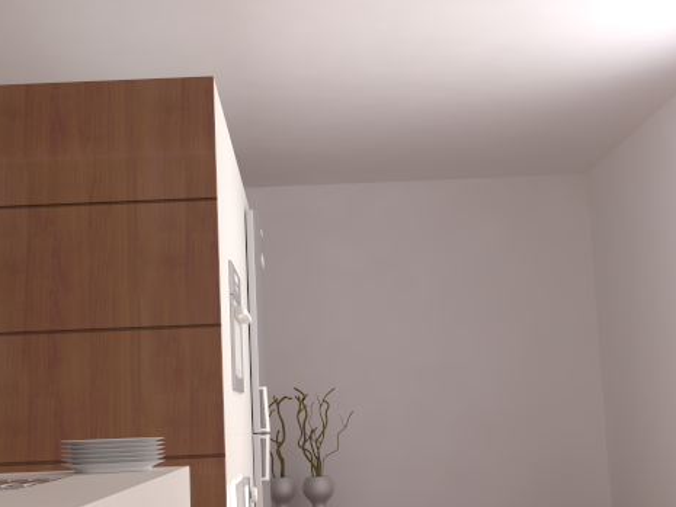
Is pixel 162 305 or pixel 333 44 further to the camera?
pixel 333 44

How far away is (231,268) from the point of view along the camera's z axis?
456 centimetres

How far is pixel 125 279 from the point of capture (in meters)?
4.02

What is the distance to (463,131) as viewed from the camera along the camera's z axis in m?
7.39

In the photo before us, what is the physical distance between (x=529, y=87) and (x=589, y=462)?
10.5 ft

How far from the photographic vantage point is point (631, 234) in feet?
25.5

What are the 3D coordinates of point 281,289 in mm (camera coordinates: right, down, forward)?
(-386, 246, 8761)

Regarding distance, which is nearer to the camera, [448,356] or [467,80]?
[467,80]

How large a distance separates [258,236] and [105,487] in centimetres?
407

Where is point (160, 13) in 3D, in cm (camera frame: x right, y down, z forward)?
(-70, -94, 502)

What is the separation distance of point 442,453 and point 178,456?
488 centimetres

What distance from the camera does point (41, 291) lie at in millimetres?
4009

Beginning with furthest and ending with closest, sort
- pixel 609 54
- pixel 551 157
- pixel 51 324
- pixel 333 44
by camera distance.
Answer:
pixel 551 157, pixel 609 54, pixel 333 44, pixel 51 324

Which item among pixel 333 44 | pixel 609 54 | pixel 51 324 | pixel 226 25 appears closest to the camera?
pixel 51 324

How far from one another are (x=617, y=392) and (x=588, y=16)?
11.8ft

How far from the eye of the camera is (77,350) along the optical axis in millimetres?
3986

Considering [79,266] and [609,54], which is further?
[609,54]

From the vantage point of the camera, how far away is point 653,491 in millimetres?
7560

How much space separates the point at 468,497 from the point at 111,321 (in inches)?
200

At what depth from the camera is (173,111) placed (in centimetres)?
409

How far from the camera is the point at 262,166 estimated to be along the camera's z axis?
813 cm

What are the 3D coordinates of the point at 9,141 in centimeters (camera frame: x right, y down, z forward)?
(-105, -36, 407)

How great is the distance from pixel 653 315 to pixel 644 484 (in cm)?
108
